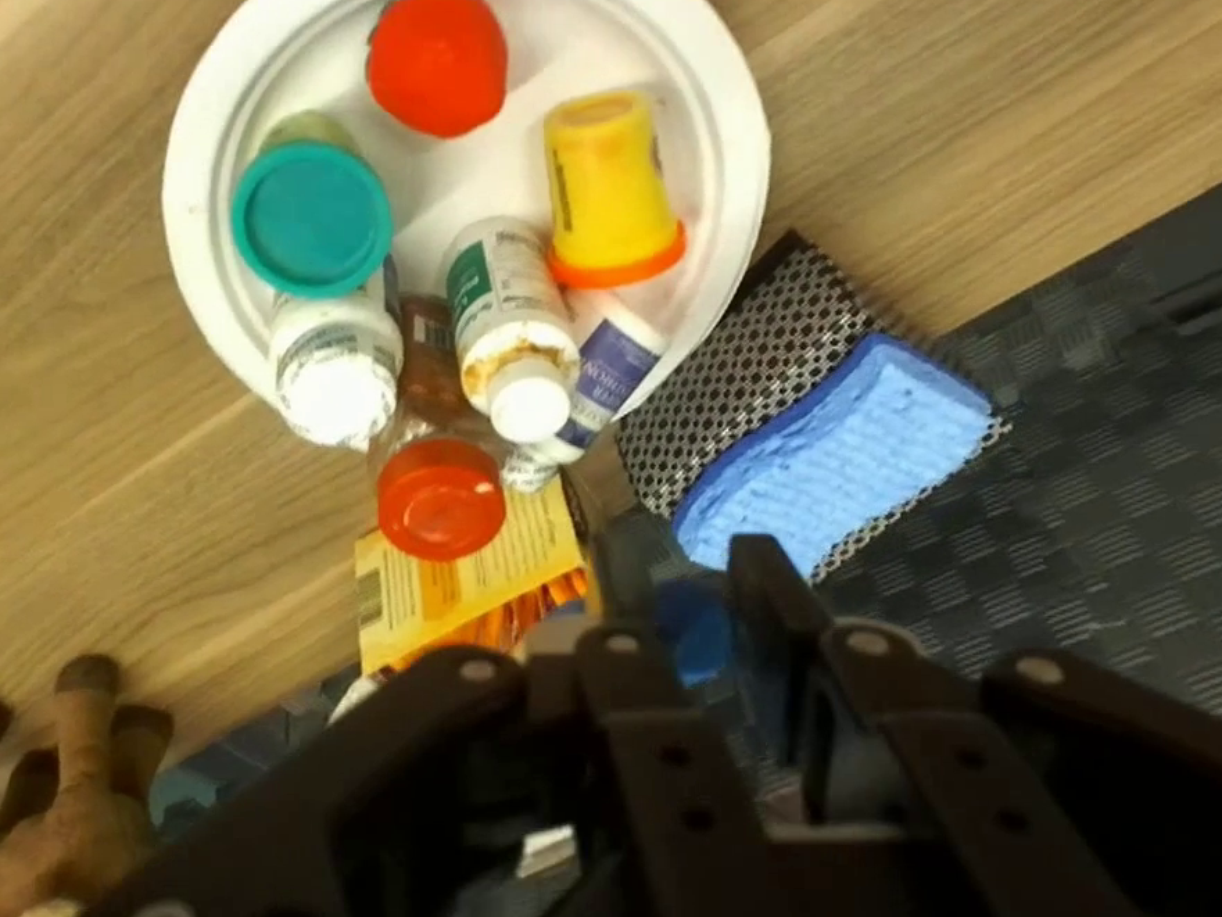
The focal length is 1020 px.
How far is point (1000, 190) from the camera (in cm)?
41.7
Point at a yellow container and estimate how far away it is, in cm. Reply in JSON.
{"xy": [619, 232], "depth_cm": 35.2}
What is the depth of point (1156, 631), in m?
0.516
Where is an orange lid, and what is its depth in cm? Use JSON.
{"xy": [440, 495], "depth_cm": 34.3}
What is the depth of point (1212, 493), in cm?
53.6
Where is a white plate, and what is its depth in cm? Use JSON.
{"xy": [613, 28], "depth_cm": 34.3}
